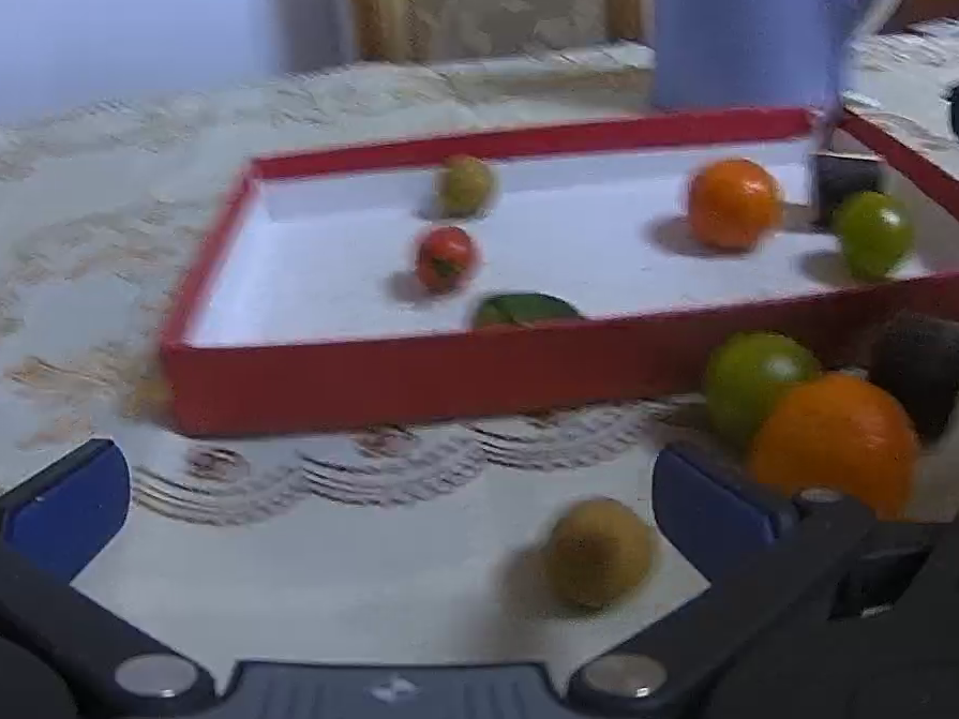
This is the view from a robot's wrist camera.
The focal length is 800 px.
<question>How far is the olive fruit at (467,186) from me, looking through this camera? Use a full sentence.</question>
<answer>The depth at the olive fruit at (467,186) is 371 mm.</answer>
<question>What's the actual width across the red tomato at (446,258)? Use a full sentence.</question>
<answer>The estimated width of the red tomato at (446,258) is 26 mm.</answer>
<question>Pick the farther one: the red-walled white tray or the brown fruit at (598,553). Use a full sentence.</question>
<answer>Measured from the camera, the farther of the red-walled white tray and the brown fruit at (598,553) is the red-walled white tray.</answer>
<question>How far is the red-walled white tray at (416,374) located from the green tomato at (871,235)? Use a full sentence.</question>
<answer>The actual distance between the red-walled white tray and the green tomato at (871,235) is close to 191 mm.</answer>
<question>Say which is nearer to the lens: the green tomato at (871,235) or the green fruit at (759,379). Use a full sentence.</question>
<answer>From the camera's viewpoint, the closer of the green tomato at (871,235) and the green fruit at (759,379) is the green fruit.</answer>
